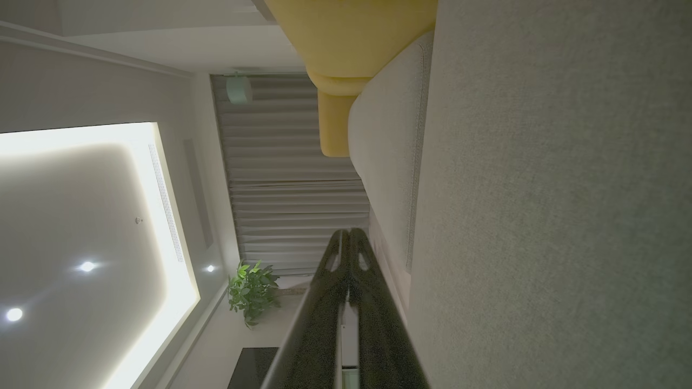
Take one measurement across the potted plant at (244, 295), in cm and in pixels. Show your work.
Actual span ≈ 71.6 cm
Edge pixels: (230, 307), (272, 274)
Span in the image = √((272 − 230)² + (307 − 274)²) = 53 px
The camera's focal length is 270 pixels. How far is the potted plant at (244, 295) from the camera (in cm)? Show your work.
Depth = focal length × actual span / span in the image = 270 × 71.6 / 53 = 364.8 cm
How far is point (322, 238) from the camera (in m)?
4.123
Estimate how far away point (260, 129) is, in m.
3.528
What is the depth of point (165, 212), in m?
2.990
